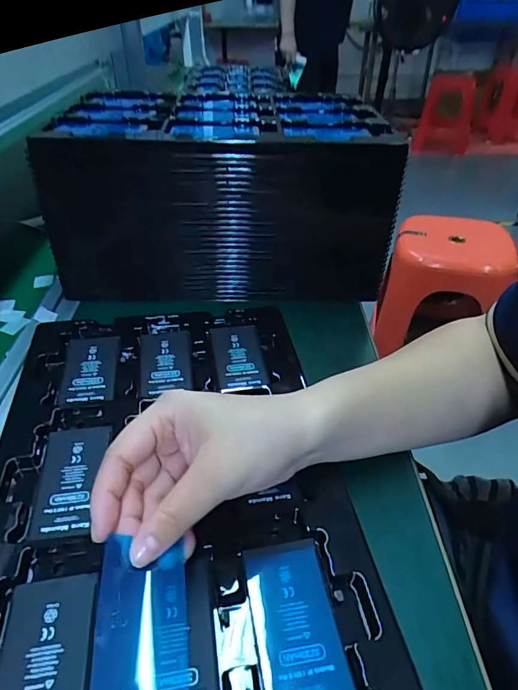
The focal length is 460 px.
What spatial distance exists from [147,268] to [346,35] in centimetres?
223.0

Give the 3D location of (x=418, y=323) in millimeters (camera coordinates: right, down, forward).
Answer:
(492, -68, 1422)

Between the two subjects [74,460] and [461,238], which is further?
[461,238]

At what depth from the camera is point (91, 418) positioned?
1.135ft

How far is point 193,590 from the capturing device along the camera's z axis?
25.0 centimetres

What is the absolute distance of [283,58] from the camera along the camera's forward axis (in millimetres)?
2133

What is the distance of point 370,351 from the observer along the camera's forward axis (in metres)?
0.50

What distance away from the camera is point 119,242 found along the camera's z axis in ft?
1.49

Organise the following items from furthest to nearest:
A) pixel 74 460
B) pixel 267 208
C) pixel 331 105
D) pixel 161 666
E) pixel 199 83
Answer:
pixel 199 83 → pixel 331 105 → pixel 267 208 → pixel 74 460 → pixel 161 666

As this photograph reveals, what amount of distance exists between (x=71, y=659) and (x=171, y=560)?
0.208 ft

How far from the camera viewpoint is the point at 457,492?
0.43m

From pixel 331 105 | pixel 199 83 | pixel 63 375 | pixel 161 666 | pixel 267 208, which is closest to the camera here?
pixel 161 666

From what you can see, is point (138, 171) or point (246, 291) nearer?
point (138, 171)

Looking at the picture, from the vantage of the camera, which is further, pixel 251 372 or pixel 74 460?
pixel 251 372

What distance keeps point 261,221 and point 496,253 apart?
89.8 centimetres

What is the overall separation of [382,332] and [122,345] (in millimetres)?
825

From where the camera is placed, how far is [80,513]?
0.933 ft

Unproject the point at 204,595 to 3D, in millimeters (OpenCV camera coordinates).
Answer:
(-29, 136, 250)

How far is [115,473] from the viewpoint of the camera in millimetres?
239

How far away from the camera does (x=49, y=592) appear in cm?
24.8

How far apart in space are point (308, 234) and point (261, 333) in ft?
0.38

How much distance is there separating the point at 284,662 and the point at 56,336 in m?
0.31

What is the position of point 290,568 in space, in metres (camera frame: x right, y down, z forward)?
(0.018, 0.127, 0.262)
